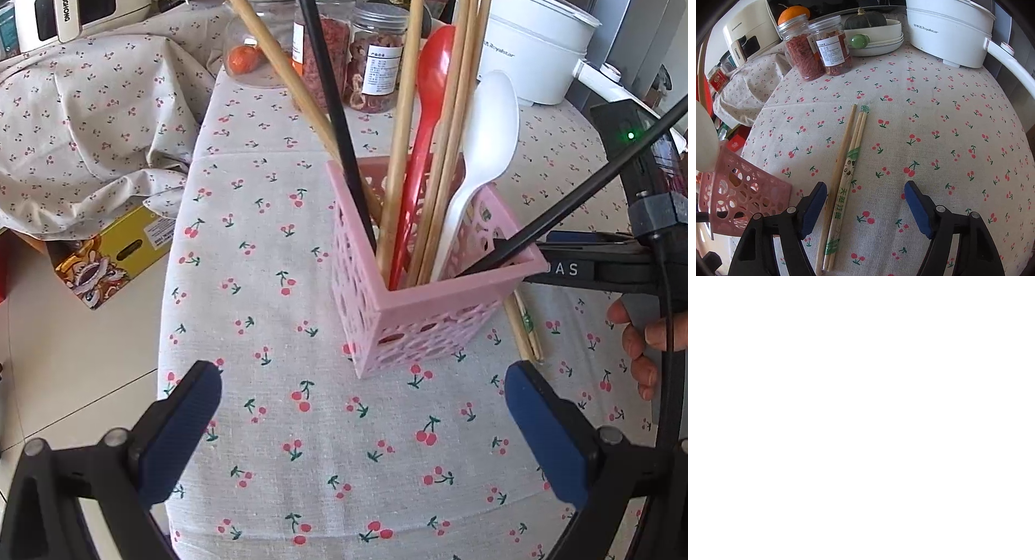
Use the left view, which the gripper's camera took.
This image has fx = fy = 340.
Input: How far are the white spoon seen at (487, 141) and the red spoon seen at (431, 104) from each other?
A. 1.7 inches
B. 1.2 inches
Output: B. 1.2 inches
Input: For this image, is the camera closer to the red spoon seen at (431, 104) or not, when compared with point (581, 343)?
A. No
B. Yes
Output: B. Yes
Input: Depth reading at point (131, 121)?
A. 71.7 inches
B. 15.5 inches
C. 154.4 inches
D. 33.3 inches
Output: B. 15.5 inches
Input: Can you tell if point (190, 488) is closer to the camera than point (303, 277)?
A. Yes
B. No
Output: A. Yes
Input: What is the depth value of the white spoon seen at (487, 141)?
A. 2.2 inches
B. 3.4 inches
C. 1.4 inches
D. 5.3 inches
Output: D. 5.3 inches
Input: Range to point (531, 147)?
A. 13.5 inches
B. 8.8 inches
Output: A. 13.5 inches
